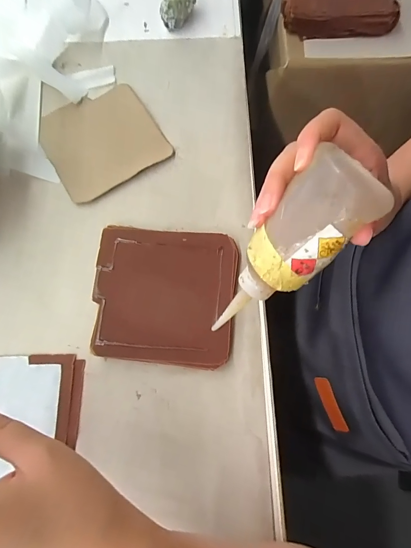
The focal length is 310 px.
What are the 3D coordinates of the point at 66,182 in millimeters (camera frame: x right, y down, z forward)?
(-155, -102, 342)

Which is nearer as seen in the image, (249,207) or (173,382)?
(173,382)

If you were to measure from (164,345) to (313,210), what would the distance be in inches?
7.01

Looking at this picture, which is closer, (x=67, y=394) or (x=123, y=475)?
(x=123, y=475)

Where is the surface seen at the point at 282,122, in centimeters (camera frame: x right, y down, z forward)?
(12.3, -24.2, 49.2)

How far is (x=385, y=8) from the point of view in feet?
1.30

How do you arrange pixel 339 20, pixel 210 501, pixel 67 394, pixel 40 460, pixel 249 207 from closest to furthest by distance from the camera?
pixel 40 460 < pixel 210 501 < pixel 67 394 < pixel 249 207 < pixel 339 20

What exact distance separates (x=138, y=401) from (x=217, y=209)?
8.19 inches

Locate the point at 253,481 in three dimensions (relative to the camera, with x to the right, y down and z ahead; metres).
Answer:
(0.040, 0.173, 0.257)

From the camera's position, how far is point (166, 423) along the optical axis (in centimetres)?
27.4

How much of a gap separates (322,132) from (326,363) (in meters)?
0.26

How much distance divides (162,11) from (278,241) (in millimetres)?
366

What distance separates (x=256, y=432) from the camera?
27.0 centimetres

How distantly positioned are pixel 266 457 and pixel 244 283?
0.494 ft

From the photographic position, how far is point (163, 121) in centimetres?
36.7

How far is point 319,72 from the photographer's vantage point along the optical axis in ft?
1.38

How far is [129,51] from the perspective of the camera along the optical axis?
1.287 ft

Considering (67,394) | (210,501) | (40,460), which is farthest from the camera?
(67,394)

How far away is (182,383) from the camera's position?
0.28 m

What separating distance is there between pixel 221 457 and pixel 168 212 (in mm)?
239

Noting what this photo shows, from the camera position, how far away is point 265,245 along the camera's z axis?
21.8cm

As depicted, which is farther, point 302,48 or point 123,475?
point 302,48

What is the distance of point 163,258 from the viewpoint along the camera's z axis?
312 millimetres
